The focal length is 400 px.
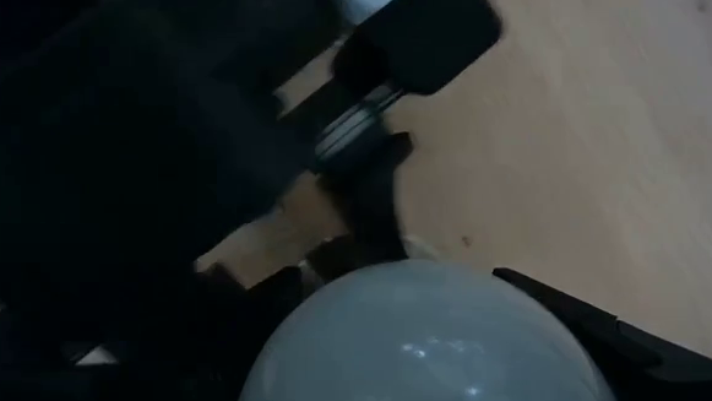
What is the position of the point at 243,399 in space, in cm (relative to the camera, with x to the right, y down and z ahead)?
(-1.8, 3.2, 6.3)

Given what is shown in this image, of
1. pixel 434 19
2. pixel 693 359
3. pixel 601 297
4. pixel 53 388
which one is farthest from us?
pixel 601 297

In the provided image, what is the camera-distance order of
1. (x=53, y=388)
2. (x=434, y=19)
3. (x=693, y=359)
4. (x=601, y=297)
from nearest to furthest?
(x=53, y=388) → (x=693, y=359) → (x=434, y=19) → (x=601, y=297)

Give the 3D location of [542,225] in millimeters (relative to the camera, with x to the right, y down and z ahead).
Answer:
(90, 12, 191)

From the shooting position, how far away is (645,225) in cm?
18.8

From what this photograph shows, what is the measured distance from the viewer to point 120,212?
0.048m

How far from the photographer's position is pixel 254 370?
0.069 metres

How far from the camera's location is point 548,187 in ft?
0.633

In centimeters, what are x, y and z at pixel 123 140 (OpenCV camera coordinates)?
(-2.6, -0.7, 4.5)

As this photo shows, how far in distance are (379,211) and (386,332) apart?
0.155 feet

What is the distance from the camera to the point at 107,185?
0.046 meters

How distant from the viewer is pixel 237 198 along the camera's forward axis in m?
0.050

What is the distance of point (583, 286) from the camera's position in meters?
0.186

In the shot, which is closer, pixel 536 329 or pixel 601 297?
pixel 536 329

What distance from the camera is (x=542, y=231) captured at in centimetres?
19.0

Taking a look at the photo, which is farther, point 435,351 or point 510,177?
point 510,177

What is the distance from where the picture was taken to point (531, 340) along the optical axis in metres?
0.069

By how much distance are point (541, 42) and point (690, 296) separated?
141 mm

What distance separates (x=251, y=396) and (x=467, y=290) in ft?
0.140

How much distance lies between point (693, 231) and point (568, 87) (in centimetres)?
9.0

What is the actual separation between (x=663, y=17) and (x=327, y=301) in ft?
0.755
